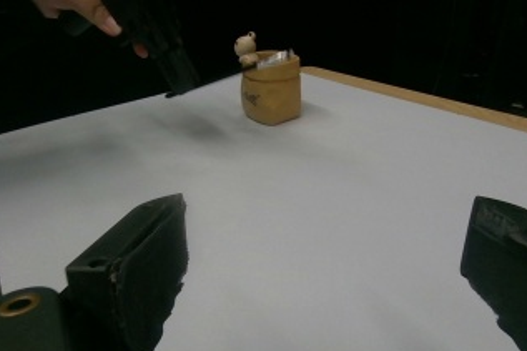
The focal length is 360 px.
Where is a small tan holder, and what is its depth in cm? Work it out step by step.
Position in the image: (270, 85)
Edge pixels: (241, 89), (300, 89)
Apparent span = 300 - 241 = 59 px
Actual span ≈ 7.5 cm
Depth = focal length * actual span / apparent span = 360 * 7.5 / 59 = 45.8 cm
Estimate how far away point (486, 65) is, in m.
1.486
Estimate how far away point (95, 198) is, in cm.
34.6
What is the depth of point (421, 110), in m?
0.484
